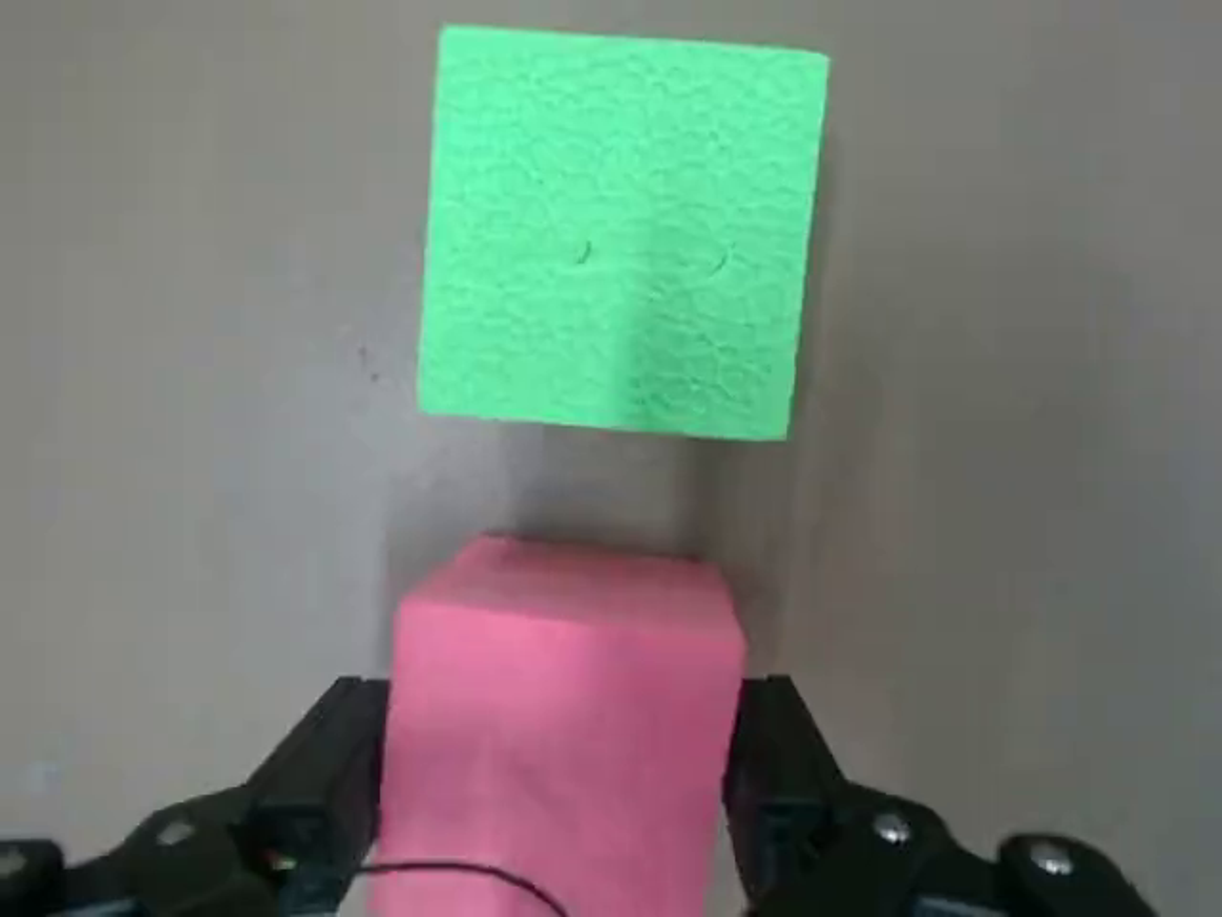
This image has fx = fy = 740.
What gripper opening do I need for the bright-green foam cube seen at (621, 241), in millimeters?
59 mm
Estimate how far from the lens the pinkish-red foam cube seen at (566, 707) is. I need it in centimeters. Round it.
12 cm
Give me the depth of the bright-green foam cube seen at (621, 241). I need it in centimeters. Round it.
11 cm
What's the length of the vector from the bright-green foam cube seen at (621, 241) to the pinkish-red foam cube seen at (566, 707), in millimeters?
76 mm
